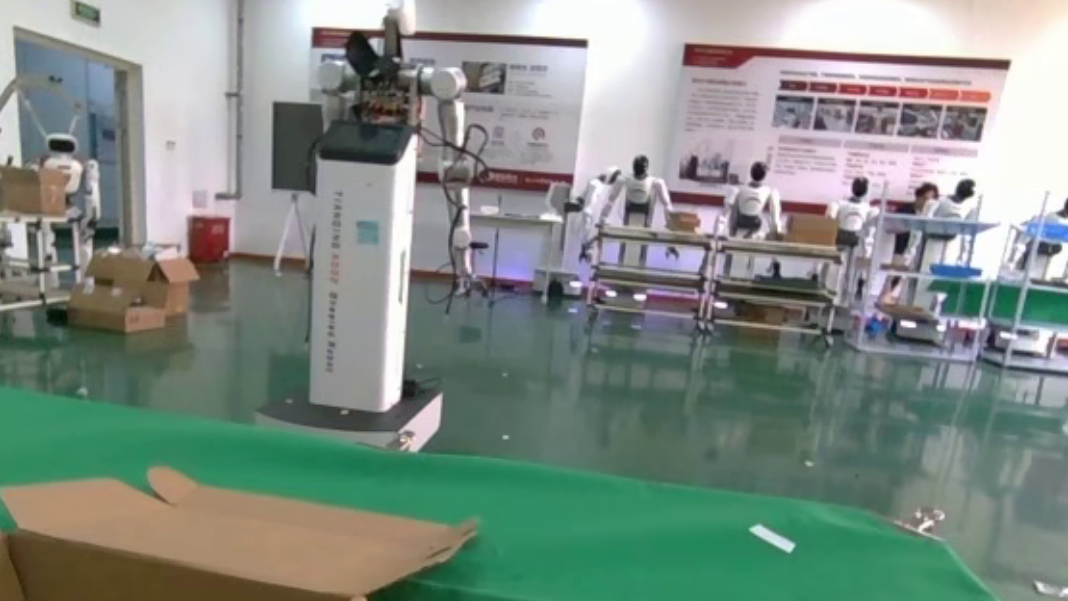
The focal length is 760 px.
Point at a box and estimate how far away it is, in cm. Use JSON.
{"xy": [809, 230], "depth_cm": 569.4}
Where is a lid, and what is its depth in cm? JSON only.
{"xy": [320, 553], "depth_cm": 54.9}
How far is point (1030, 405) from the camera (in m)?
4.40
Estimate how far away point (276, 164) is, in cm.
664.3
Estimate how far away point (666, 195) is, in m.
5.92
